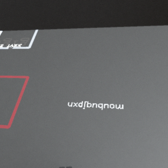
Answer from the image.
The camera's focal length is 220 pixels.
Need depth of the spot at (x=10, y=139) from the camera. Answer in a sentence. Answer: The spot at (x=10, y=139) lies at roughly 200 mm from the camera.
What distance separates the spot at (x=142, y=92) from the camera? Answer in a sentence. Answer: The camera's distance to the spot at (x=142, y=92) comes out to 222 mm.
Which one is more in the foreground, the spot at (x=133, y=9) or the spot at (x=49, y=96)? Answer in a sentence. Answer: Of the spot at (x=133, y=9) and the spot at (x=49, y=96), the lower depth value goes to the spot at (x=49, y=96).
Which of these two is further from the camera: the spot at (x=52, y=151), the spot at (x=146, y=81)? Answer in a sentence. Answer: Given the spot at (x=52, y=151) and the spot at (x=146, y=81), the farther one from the lens is the spot at (x=146, y=81).
Tell me the distance from the camera to the spot at (x=84, y=57). Answer in a sentence. Answer: The distance between the lens and the spot at (x=84, y=57) is 265 mm.
how far away is the spot at (x=10, y=139) from the spot at (x=133, y=9)
Answer in a sentence. Answer: Going straight from the spot at (x=133, y=9) to the spot at (x=10, y=139) covers 435 mm.
